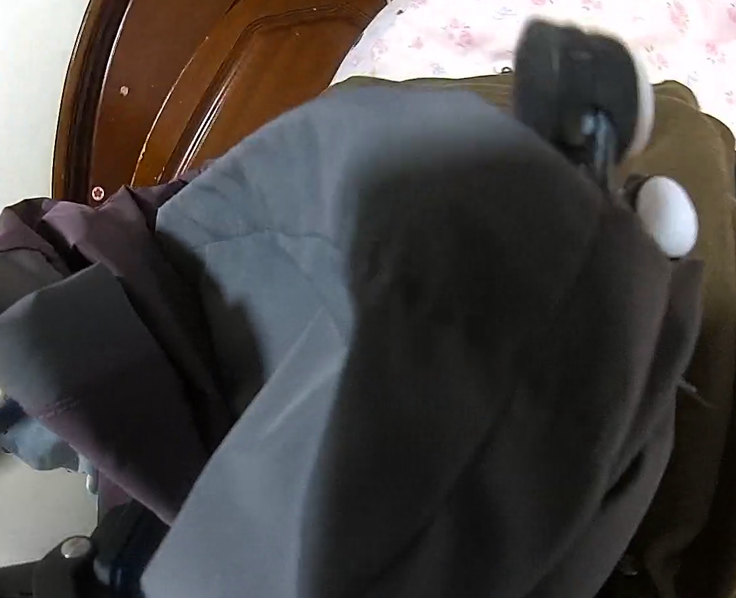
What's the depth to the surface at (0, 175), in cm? 58.3 cm
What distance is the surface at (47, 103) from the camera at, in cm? 59.3 cm
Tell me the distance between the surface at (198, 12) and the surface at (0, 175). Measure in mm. 570 mm
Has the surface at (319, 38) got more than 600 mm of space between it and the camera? No
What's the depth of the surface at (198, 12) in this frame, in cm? 45.9 cm
